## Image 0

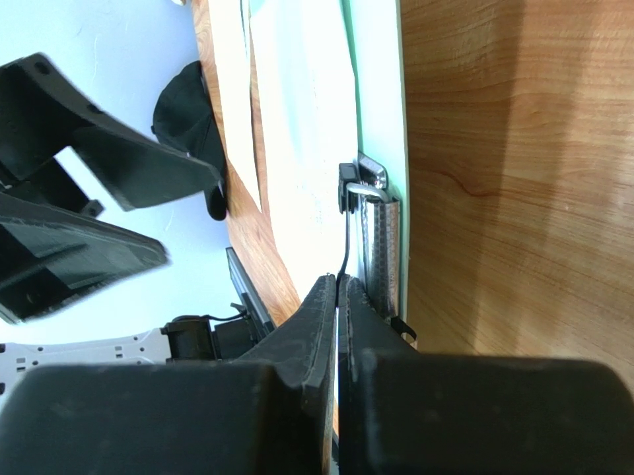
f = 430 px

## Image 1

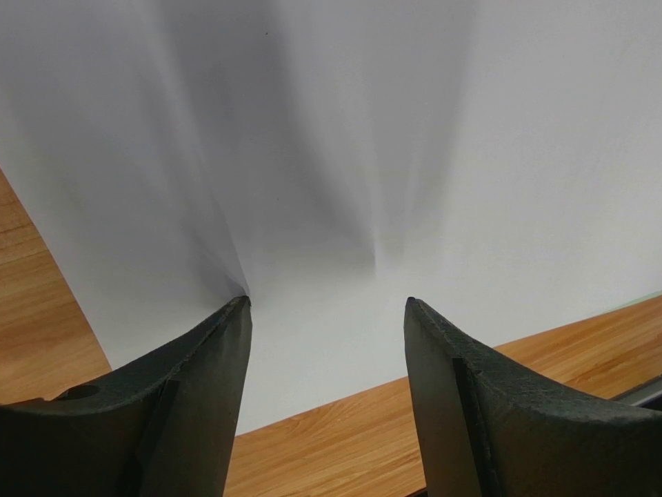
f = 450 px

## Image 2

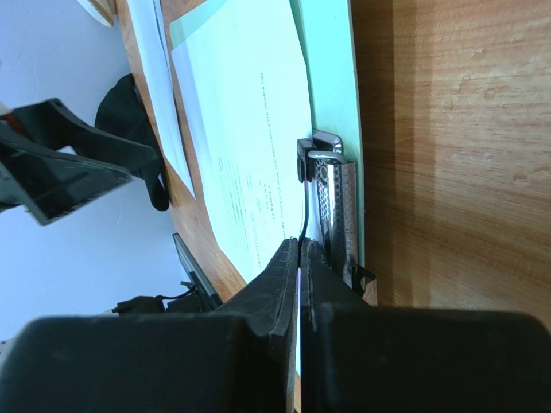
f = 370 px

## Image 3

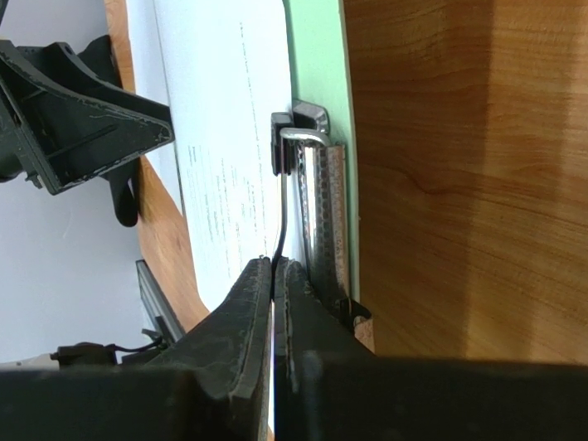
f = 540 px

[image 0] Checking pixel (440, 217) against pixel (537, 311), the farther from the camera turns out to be pixel (440, 217).
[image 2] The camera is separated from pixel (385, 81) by 11.4 cm.
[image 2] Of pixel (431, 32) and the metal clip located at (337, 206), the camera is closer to pixel (431, 32).
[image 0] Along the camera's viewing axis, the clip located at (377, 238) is 11.7 cm out.
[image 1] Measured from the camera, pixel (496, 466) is 7.1 cm away.
